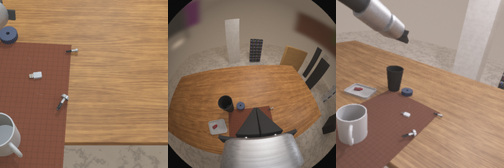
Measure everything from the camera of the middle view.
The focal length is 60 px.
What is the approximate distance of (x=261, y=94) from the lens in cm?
48.3

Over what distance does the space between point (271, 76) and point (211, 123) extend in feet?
2.145

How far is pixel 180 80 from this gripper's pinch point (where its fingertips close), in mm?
1104

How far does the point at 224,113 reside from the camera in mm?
368

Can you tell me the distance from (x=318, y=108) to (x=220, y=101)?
90.4 centimetres

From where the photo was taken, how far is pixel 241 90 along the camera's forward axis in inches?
19.36

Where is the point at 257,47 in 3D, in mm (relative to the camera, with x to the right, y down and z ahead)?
(165, -1143, 1777)

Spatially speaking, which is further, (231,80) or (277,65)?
(277,65)

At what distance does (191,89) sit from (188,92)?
0.051 m

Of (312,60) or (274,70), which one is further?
(312,60)

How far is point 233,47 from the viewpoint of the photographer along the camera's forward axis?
1694 millimetres

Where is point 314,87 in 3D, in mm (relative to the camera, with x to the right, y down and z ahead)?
(2434, 146, 1633)

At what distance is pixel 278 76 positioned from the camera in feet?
2.056

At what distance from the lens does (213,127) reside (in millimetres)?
284

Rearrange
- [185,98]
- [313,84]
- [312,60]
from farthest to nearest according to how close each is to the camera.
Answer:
[312,60] > [313,84] > [185,98]

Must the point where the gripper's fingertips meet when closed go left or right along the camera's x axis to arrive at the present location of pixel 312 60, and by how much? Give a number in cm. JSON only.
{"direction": "right", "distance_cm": 210.4}

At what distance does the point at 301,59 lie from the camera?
1246mm

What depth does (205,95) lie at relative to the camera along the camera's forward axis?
17.04 inches

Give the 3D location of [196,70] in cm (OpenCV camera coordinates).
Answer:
(-223.2, -56.3, 185.2)

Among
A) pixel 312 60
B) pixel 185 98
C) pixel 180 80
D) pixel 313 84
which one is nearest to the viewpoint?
pixel 185 98

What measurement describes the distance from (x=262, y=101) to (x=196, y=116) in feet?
1.744

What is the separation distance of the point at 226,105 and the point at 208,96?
0.190m

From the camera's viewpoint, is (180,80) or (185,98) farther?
(180,80)

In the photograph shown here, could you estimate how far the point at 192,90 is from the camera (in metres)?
0.441

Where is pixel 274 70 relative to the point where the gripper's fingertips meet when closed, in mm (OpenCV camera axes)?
(252, -216, 556)

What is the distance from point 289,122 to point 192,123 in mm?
721

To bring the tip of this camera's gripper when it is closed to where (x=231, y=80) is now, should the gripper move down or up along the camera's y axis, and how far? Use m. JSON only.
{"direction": "up", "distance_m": 0.089}
